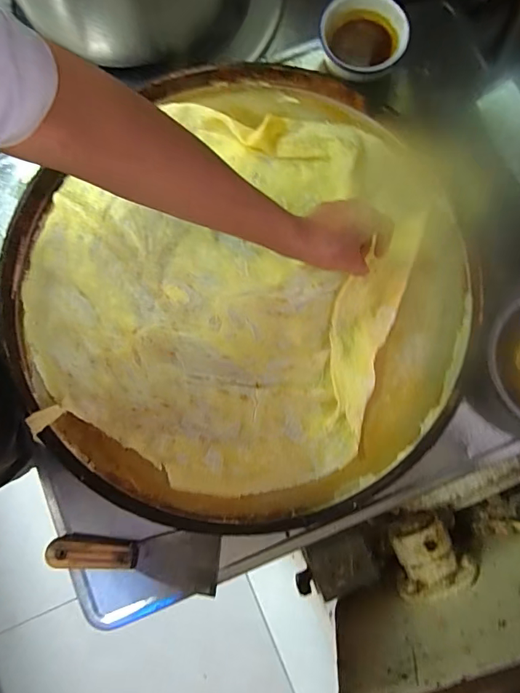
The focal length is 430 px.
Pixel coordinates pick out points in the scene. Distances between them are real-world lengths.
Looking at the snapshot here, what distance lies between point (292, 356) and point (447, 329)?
0.595 feet

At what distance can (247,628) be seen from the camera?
1.208m

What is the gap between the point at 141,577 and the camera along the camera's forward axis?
47.6 centimetres

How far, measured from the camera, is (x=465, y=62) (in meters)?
0.570

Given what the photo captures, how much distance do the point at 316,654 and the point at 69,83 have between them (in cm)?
129.7

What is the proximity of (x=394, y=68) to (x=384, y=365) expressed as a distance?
396 mm

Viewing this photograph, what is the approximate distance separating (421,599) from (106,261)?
0.605 metres

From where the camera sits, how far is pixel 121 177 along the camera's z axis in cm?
31.4

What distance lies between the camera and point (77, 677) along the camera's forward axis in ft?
3.909

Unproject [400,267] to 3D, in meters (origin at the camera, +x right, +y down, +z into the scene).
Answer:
(0.159, -0.089, 0.480)

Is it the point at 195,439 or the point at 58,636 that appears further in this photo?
the point at 58,636

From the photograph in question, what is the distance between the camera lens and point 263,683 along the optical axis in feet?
3.560

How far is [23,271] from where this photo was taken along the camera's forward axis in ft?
1.688

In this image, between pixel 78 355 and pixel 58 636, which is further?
pixel 58 636

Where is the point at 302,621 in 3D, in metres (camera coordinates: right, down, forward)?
(0.119, 0.763, 1.179)

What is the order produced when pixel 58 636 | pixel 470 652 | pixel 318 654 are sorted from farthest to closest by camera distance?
pixel 58 636, pixel 318 654, pixel 470 652

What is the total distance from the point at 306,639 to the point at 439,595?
2.392 feet

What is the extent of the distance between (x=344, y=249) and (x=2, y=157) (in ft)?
1.576

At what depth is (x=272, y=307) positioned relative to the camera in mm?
490

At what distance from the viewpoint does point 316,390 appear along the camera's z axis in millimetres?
470

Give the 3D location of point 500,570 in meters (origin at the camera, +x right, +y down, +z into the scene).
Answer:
(0.329, 0.308, 0.573)

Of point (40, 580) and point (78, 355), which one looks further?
point (40, 580)

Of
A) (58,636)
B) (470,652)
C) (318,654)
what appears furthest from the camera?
(58,636)
